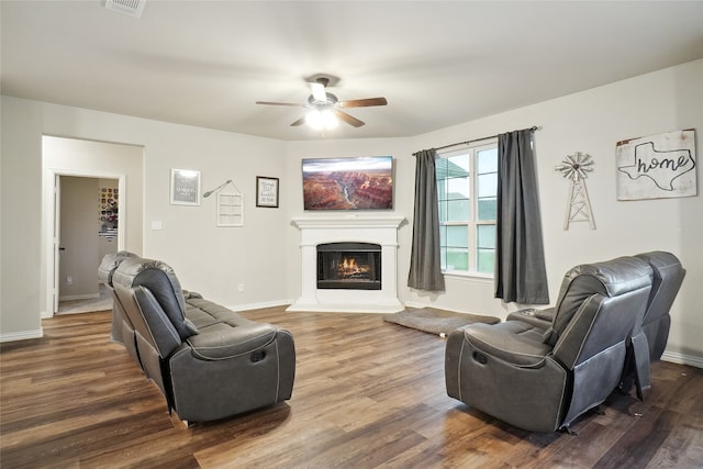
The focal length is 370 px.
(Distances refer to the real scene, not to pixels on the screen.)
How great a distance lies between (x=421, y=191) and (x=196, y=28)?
347cm

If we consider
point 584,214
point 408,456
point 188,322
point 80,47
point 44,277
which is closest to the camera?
point 408,456

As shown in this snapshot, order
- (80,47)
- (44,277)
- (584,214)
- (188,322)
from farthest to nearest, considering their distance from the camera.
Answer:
(44,277) > (584,214) > (80,47) > (188,322)

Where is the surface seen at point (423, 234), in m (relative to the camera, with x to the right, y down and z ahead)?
(1.01, 0.00, 5.20)

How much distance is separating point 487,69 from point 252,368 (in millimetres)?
3052

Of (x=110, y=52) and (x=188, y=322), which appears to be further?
(x=110, y=52)

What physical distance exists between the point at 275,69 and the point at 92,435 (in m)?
2.91

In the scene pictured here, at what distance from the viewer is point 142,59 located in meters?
3.04

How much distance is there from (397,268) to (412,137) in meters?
1.95

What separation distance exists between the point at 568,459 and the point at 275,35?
3.12m

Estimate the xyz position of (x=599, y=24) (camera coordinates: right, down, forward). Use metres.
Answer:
(1.72, -1.45, 2.56)

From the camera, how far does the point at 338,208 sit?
5.52 metres

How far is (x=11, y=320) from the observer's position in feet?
12.6

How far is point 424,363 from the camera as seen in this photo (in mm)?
3127

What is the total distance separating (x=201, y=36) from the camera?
2691mm

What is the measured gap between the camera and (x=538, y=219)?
162 inches

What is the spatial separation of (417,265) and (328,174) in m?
1.86

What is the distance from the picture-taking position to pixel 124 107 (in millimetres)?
4176

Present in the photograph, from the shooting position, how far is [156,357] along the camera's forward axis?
2.06m

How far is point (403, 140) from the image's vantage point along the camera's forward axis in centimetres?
551

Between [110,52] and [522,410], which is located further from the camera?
[110,52]

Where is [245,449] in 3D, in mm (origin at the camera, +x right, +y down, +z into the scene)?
(-534, 1085, 1862)

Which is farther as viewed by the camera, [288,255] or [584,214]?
[288,255]
